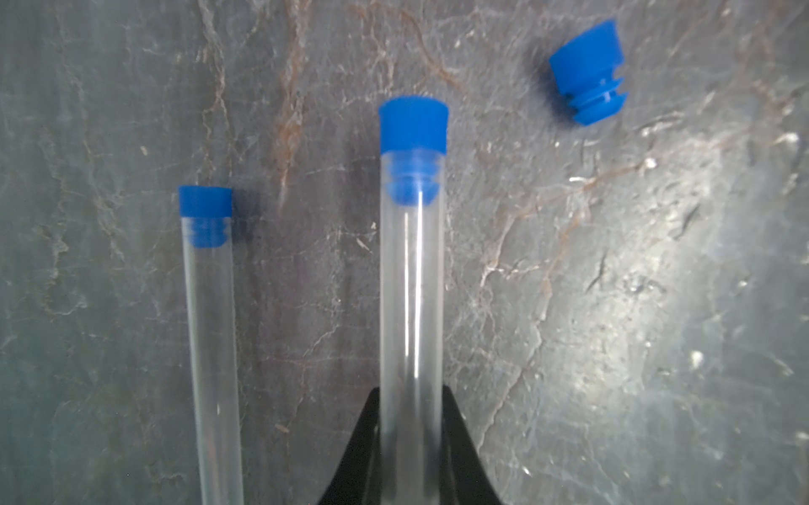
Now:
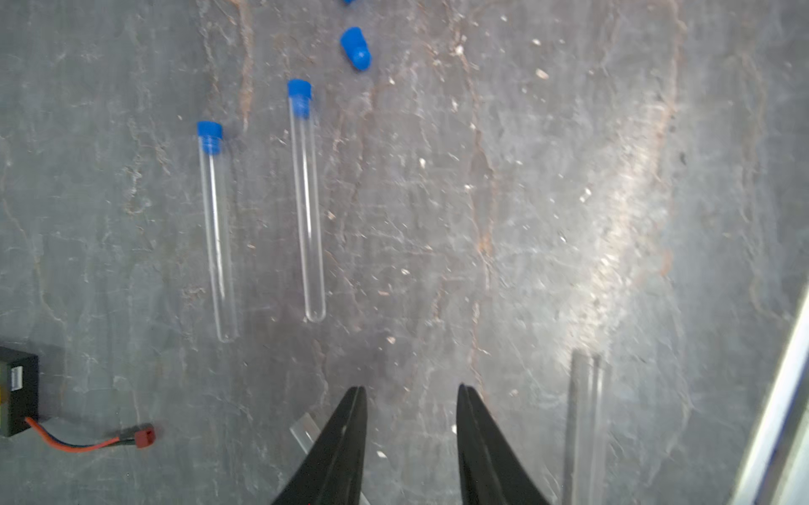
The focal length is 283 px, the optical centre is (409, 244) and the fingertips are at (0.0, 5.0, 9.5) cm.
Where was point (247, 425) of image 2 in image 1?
out of view
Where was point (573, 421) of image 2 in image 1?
out of view
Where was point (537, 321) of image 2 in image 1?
out of view
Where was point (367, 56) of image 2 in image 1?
[618, 99]
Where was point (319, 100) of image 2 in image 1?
[458, 172]
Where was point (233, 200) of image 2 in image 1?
[250, 337]
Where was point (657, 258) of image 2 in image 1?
out of view
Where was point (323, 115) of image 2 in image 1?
[465, 206]
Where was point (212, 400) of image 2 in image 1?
out of view
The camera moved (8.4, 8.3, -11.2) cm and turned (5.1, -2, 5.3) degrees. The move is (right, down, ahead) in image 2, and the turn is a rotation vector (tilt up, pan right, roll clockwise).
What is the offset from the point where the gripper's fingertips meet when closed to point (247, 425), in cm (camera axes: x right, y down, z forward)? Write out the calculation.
Same point in image 1: out of view, so can't triangulate
Estimated depth: about 22.8 cm
Right of the camera: about -13.1 cm
Down from the camera: about 13.7 cm
Offset = (right, down, depth) - fingertips = (-13.1, 13.7, 22.8) - (0.0, 5.0, 9.5) = (-13.1, 8.7, 13.3) cm
Would closing now pinch that exact spot? no
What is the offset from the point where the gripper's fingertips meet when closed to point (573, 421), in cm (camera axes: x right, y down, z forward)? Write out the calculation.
Same point in image 1: out of view, so can't triangulate
Estimated depth: about 17.6 cm
Right of the camera: about 10.2 cm
Down from the camera: about 10.3 cm
Offset = (right, down, depth) - fingertips = (10.2, 10.3, 17.6) - (0.0, 5.0, 9.5) = (10.2, 5.3, 8.1) cm
Would closing now pinch that exact spot? no
